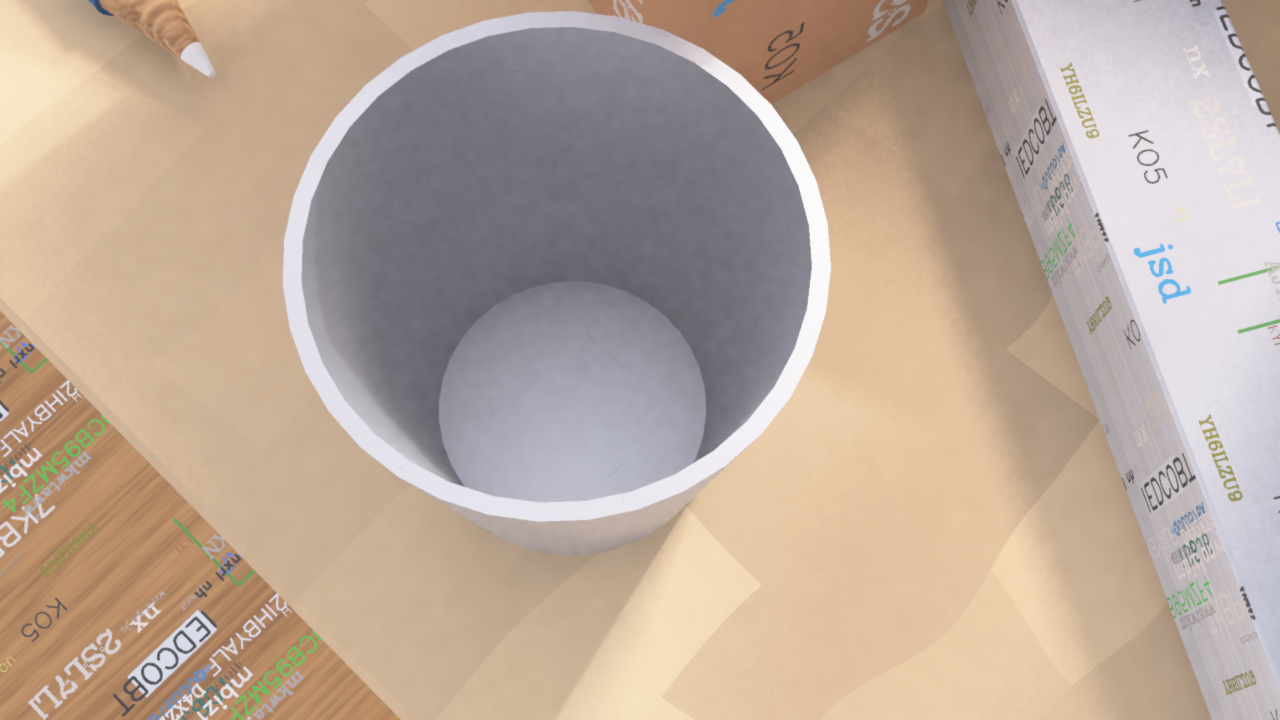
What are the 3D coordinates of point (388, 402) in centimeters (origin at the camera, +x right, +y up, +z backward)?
(-4.6, -0.8, -31.7)

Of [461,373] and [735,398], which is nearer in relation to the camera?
[735,398]

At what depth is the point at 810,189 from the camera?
0.930 feet

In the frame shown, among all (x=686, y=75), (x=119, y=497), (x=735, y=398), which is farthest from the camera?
(x=119, y=497)

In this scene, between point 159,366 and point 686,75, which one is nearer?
point 686,75

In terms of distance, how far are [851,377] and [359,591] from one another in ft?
0.37

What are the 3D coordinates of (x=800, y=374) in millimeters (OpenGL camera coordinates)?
(25, -2, -274)

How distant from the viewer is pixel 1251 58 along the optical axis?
15.49 inches

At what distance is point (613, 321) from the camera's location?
368mm

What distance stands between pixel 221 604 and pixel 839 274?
945 millimetres

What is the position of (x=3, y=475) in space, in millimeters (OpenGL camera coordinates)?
(-467, -85, -1263)

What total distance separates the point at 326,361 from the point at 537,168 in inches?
2.83

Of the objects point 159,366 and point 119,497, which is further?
point 119,497

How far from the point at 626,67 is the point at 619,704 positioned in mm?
129

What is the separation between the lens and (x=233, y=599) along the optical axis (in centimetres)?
123.6

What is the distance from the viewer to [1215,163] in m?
0.34

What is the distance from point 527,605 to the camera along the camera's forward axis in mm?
353

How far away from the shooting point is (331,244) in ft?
0.96

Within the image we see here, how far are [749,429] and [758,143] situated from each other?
5.2 cm

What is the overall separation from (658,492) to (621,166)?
0.08 meters

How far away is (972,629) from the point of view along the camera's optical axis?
0.35m

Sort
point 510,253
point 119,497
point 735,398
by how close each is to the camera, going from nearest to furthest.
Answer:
point 735,398 → point 510,253 → point 119,497

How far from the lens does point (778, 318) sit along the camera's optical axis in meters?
0.30
